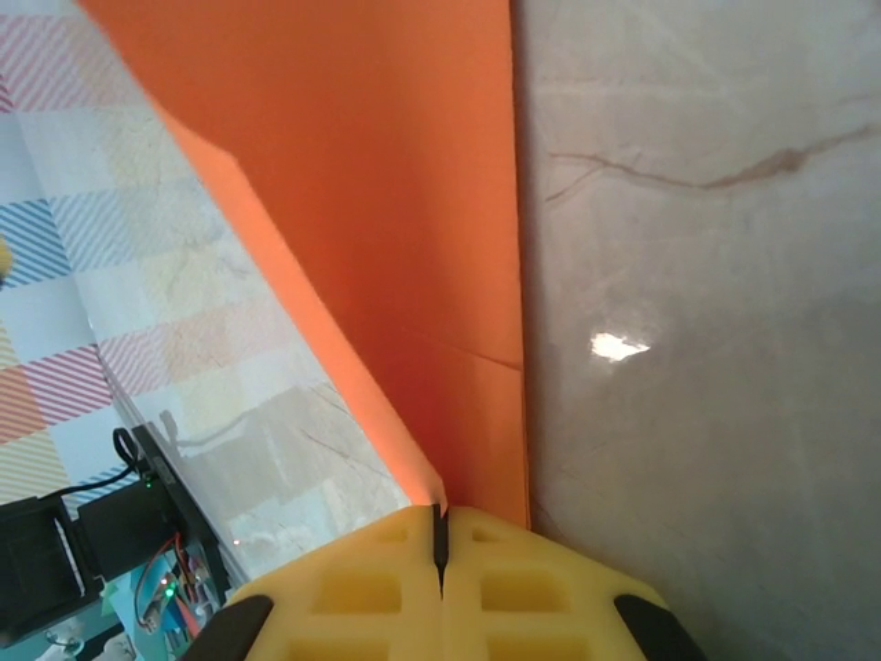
[request] What forward distance along the gripper's pointing direction separates the fingertips from the orange paper seen at <344, 130>? Tell me briefly.
[reply] Looks like 0.010 m.
[request] Gripper frame: the orange paper seen at <344, 130>'s up/down offset from the tool axis? Answer in a sentence.
[reply] I'd say 0.065 m up.
[request] Is the orange paper seen at <344, 130> rightward of where the gripper currently is? Write 1 for yes and 0 for no.
[reply] 0
